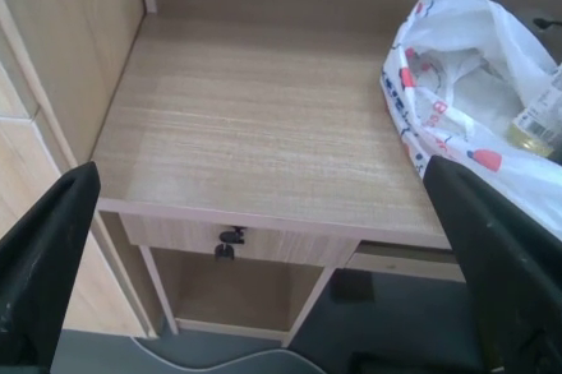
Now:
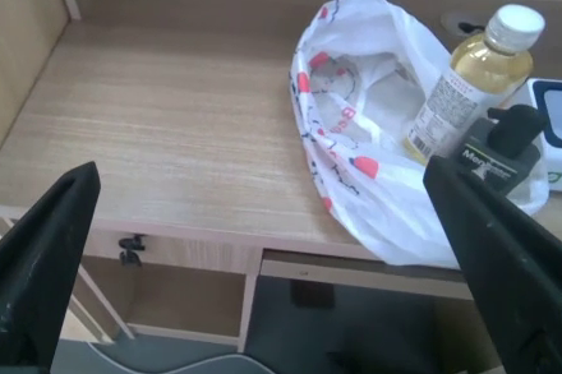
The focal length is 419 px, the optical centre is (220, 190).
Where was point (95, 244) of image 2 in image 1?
[184, 238]
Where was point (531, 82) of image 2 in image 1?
out of view
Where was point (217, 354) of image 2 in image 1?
[262, 349]
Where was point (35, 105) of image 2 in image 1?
[125, 98]
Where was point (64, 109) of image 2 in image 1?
[155, 102]
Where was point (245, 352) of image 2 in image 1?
[290, 347]
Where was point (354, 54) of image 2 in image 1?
[441, 49]
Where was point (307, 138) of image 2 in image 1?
[408, 131]
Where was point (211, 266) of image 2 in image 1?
[297, 260]
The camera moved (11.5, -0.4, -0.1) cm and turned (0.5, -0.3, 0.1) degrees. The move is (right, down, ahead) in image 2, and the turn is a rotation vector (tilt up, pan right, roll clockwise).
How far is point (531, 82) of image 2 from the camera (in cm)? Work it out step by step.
Same point in image 1: out of view, so can't triangulate
Estimated depth ~ 46.2 cm
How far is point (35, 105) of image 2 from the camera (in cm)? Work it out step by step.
Same point in image 1: (125, 98)
Lens distortion: small
Without the rotation = (125, 98) rotated by (-0.5, 0.3, -0.1) degrees = (127, 102)
Shift in x = 127 - 35 = 92 px
Pixels from centre = 127 - 220 = -93 px
Depth = (focal length * move right - pixels from centre * move ahead) / shift = (419 * 11.5 - (-93) * (-0.1)) / 92 = (4818.5 - 9.3) / 92 = 4809.2 / 92 = 52.3 cm
